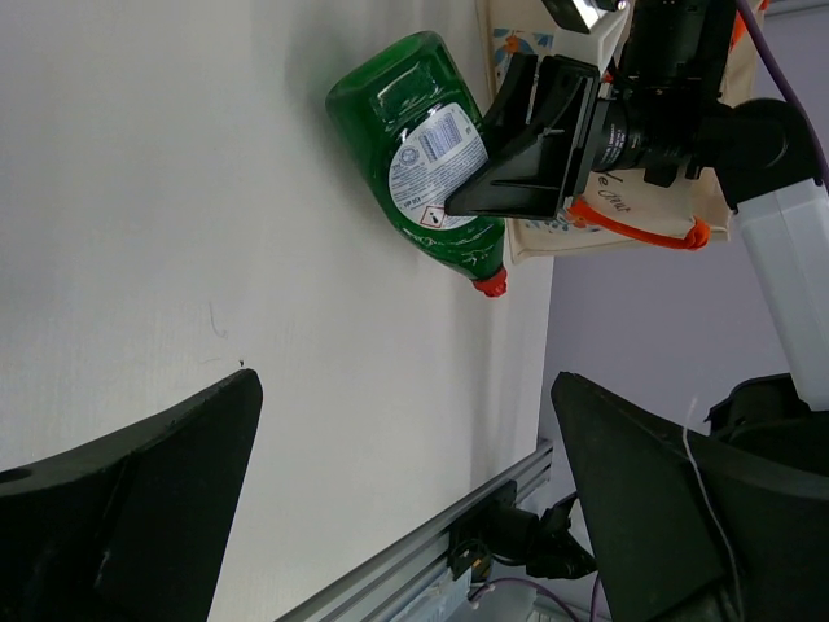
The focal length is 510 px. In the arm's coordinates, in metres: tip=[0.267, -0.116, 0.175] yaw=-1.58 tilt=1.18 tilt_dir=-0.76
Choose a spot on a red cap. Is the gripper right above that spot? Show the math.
Red cap: pixel (494, 285)
Going straight down, the gripper lands at: (105, 329)
Gap right in the picture ≈ 0.266 m
Gap up in the picture ≈ 0.012 m
Picture right, in the arm's axes = (cos(yaw), sin(yaw)) = (cos(-1.58), sin(-1.58)) = (-0.009, -1.000)
Picture up, in the arm's axes = (-sin(yaw), cos(yaw)) = (1.000, -0.009)
Move = gap right × picture right + gap up × picture up = 0.266 × (-0.009, -1.000) + 0.012 × (1.000, -0.009) = (0.010, -0.266) m
Goal = tip + move = (0.267, -0.116) + (0.010, -0.266) = (0.277, -0.382) m
Length of the move = √(0.010² + (-0.266)²) = 0.266 m
Lined up (within 0.02 m)? 0.266 ≥ 0.02, so no
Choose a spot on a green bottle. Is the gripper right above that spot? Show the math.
Green bottle: pixel (404, 113)
Going straight down, the gripper lands at: (105, 329)
Gap right in the picture ≈ 0.157 m
Gap up in the picture ≈ 0.126 m
Picture right, in the arm's axes = (cos(yaw), sin(yaw)) = (cos(-1.58), sin(-1.58)) = (-0.009, -1.000)
Picture up, in the arm's axes = (-sin(yaw), cos(yaw)) = (1.000, -0.009)
Move = gap right × picture right + gap up × picture up = 0.157 × (-0.009, -1.000) + 0.126 × (1.000, -0.009) = (0.125, -0.158) m
Goal = tip + move = (0.267, -0.116) + (0.125, -0.158) = (0.392, -0.274) m
Length of the move = √(0.125² + (-0.158)²) = 0.201 m
Lined up (within 0.02 m)? 0.201 ≥ 0.02, so no
